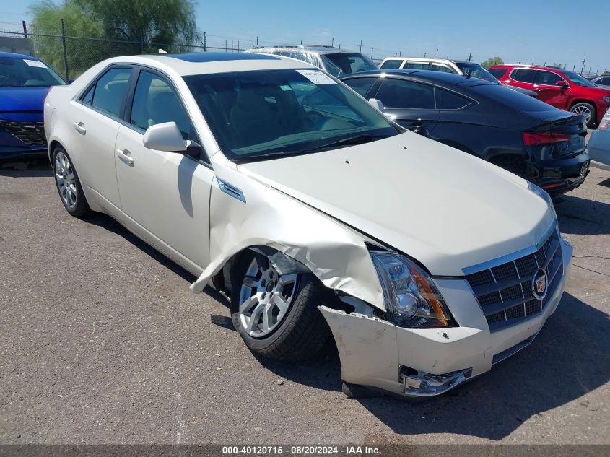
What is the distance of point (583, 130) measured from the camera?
5.74 m

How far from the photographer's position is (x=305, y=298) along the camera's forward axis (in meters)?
2.70

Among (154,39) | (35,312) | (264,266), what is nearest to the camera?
(264,266)

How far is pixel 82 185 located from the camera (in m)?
4.82

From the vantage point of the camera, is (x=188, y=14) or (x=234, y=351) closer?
(x=234, y=351)

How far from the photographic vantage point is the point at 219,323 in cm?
352

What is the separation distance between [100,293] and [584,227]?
4.82 m

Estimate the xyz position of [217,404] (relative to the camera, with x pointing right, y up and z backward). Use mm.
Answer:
(-463, -933, -2787)

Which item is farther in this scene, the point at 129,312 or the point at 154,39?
the point at 154,39

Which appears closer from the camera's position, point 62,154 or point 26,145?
point 62,154

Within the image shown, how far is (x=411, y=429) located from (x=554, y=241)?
4.64 feet

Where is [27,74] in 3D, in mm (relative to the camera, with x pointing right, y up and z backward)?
(-4432, 2464, -8391)

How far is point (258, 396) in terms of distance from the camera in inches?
112

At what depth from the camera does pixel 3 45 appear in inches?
873

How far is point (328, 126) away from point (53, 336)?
7.60 ft

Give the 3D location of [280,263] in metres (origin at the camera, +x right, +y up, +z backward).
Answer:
(-0.13, -0.19, -2.79)

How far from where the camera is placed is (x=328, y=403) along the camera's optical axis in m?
2.80

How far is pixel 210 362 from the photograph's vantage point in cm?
314

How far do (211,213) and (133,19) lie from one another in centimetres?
2331

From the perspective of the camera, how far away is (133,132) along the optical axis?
391 centimetres

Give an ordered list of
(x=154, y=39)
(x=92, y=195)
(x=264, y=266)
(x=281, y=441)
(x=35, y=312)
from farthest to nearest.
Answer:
(x=154, y=39) → (x=92, y=195) → (x=35, y=312) → (x=264, y=266) → (x=281, y=441)

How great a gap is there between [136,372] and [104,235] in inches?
89.6

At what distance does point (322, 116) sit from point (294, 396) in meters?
2.03
